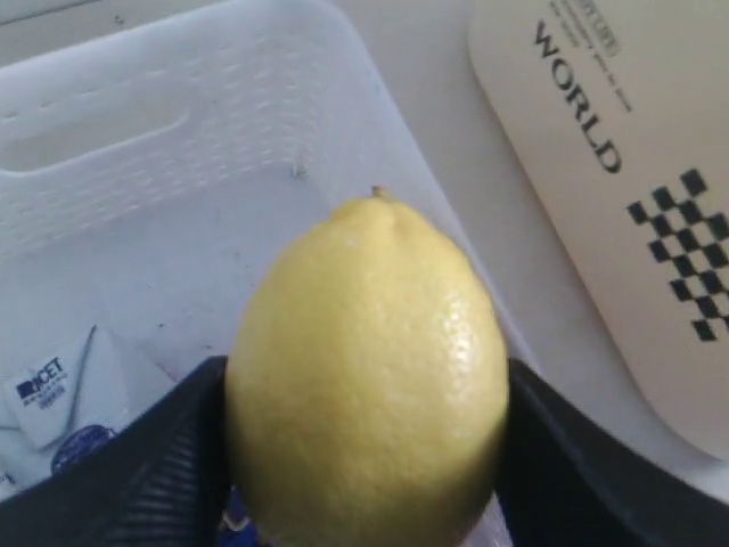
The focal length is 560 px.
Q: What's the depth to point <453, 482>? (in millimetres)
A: 87 millimetres.
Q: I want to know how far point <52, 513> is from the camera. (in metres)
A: 0.06 metres.
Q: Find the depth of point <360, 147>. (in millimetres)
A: 161 millimetres.
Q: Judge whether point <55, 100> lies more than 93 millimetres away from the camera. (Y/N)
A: Y.
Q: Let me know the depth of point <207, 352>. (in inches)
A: 8 inches.
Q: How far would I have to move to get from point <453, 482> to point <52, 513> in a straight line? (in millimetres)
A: 55 millimetres.
